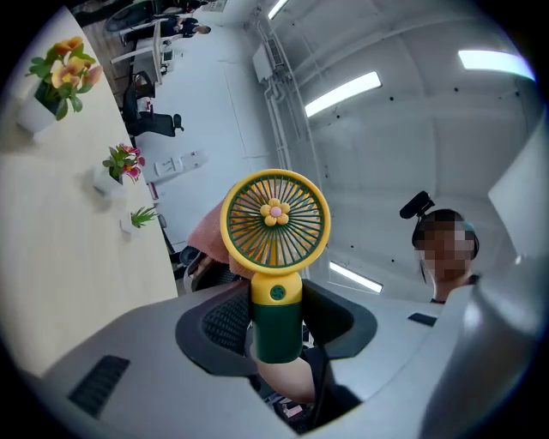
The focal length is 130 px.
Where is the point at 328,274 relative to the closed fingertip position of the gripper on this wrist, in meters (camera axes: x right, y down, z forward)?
(1.540, 1.623, 3.347)

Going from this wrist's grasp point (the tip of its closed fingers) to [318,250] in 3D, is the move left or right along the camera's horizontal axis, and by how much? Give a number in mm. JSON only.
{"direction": "right", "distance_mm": 23}

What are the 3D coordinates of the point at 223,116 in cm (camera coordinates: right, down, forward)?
(-112.6, -222.2, 231.4)

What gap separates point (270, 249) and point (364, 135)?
3032 mm

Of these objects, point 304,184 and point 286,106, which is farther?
point 286,106

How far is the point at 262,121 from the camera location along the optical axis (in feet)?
9.29

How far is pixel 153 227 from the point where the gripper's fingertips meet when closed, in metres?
0.69

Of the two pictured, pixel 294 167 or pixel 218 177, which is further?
pixel 294 167

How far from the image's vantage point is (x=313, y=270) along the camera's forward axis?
3.87 m

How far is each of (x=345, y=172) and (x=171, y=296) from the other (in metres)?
3.36

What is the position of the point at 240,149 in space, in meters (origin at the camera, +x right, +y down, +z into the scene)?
(-0.773, -1.533, 2.691)

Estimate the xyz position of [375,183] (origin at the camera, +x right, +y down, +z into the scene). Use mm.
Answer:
(2042, -701, 2221)

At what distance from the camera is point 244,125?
102.90 inches

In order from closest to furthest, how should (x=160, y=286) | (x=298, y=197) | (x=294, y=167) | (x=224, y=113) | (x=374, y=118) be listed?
(x=298, y=197), (x=160, y=286), (x=374, y=118), (x=224, y=113), (x=294, y=167)

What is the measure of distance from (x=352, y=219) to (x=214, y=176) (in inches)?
132.09

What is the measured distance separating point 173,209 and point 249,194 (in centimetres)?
280.9

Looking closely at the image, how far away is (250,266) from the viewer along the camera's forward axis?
0.08 meters

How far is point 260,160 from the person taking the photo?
3.01 metres

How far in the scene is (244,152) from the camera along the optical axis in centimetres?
275.7

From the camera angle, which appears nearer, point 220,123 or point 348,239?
point 220,123

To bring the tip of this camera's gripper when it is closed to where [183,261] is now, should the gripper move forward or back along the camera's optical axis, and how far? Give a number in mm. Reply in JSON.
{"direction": "forward", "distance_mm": 1455}

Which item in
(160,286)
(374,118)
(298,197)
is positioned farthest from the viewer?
(374,118)

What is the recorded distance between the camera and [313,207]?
0.10 meters

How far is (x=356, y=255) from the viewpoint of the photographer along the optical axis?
10.465 feet

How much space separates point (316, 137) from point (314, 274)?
13.099 feet

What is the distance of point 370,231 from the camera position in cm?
266.6

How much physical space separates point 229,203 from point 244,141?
320.9 cm
